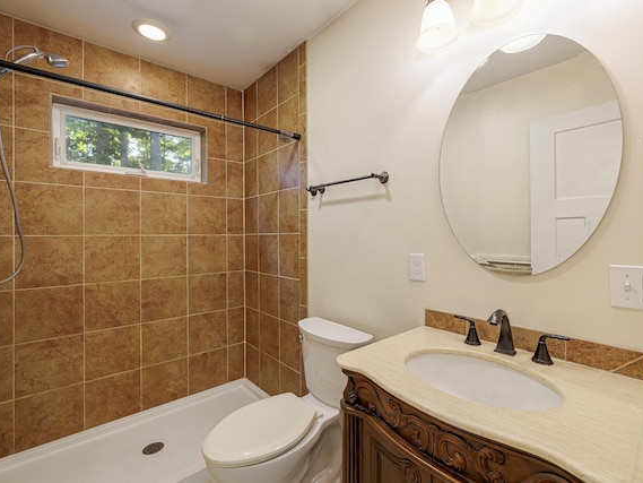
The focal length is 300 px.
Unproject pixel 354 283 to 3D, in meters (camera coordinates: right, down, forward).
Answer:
(0.17, 0.22, 1.53)

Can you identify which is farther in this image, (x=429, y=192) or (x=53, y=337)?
(x=53, y=337)

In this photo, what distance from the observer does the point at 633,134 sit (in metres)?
0.76

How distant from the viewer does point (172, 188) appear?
2.13 metres

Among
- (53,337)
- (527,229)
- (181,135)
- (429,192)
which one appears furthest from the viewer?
(181,135)

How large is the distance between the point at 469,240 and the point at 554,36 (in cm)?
67

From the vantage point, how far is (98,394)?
1.90m

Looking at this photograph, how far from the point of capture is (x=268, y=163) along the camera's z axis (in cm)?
216

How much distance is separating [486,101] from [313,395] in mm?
1499

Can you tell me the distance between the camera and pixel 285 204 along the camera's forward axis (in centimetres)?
201

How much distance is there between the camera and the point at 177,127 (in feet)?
7.42

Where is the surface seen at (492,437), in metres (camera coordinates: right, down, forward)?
(0.33, 0.37, 0.55)

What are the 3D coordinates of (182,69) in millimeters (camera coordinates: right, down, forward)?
(-977, -1214, 2133)

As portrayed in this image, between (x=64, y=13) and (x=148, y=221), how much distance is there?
1.17m

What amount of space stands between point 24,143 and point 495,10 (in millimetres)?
2330

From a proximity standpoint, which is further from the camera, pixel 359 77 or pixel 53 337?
pixel 53 337

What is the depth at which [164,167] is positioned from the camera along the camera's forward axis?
2.21m

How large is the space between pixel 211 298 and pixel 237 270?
28cm

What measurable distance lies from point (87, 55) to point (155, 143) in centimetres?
58

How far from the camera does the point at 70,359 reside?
1.82 m

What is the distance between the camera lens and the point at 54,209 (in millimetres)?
1771

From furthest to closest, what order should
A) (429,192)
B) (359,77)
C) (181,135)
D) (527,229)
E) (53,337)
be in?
(181,135), (53,337), (359,77), (429,192), (527,229)

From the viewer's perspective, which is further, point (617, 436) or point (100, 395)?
point (100, 395)
